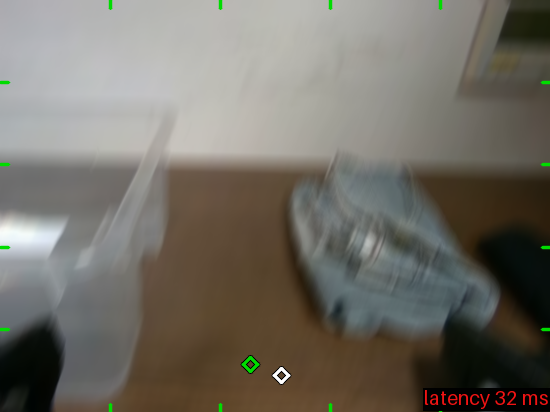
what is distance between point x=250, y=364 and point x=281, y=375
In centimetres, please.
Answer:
2.5 centimeters
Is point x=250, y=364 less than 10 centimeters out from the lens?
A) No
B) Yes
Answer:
A) No
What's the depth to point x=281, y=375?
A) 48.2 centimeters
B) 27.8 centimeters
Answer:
B) 27.8 centimeters
